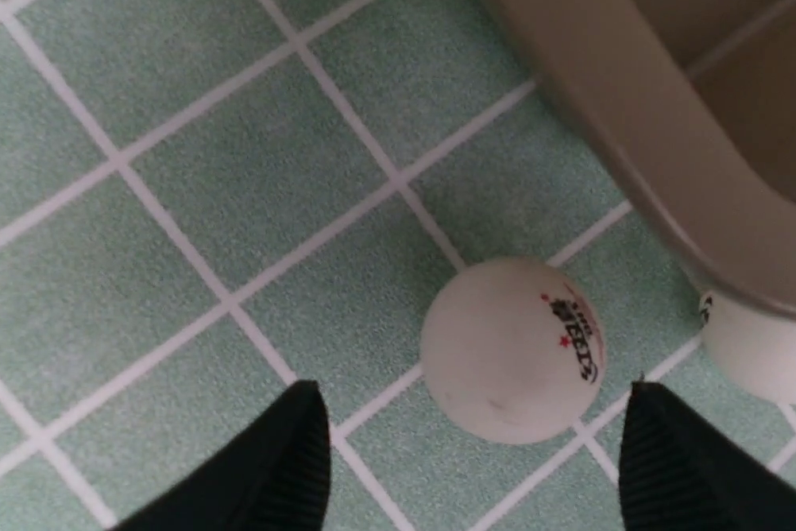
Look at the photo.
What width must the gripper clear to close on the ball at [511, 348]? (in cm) Best guess: 3.8 centimeters.
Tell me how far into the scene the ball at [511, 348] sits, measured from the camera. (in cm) I'd estimate 13.9 centimeters.
